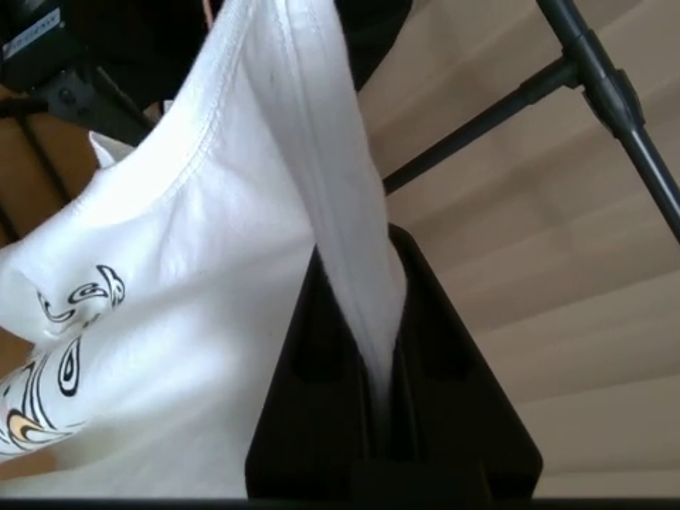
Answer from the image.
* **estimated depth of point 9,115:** 120.3 cm
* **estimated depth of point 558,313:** 86.9 cm
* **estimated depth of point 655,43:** 63.1 cm
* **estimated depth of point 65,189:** 123.6 cm
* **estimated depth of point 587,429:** 92.9 cm
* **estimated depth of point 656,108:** 65.8 cm
